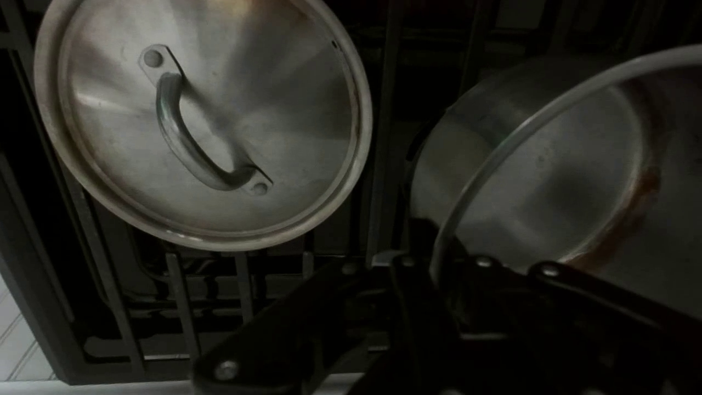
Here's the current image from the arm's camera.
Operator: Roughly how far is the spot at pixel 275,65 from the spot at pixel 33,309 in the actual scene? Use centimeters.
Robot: About 28.0 centimetres, straight-line.
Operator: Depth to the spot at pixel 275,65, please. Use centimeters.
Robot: Around 23.1 centimetres.
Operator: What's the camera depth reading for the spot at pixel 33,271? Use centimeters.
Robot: Roughly 30.4 centimetres.
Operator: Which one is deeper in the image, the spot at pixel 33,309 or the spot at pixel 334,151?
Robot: I'd go with the spot at pixel 33,309.
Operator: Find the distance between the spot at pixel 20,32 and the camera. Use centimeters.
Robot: 21.6 centimetres from the camera.
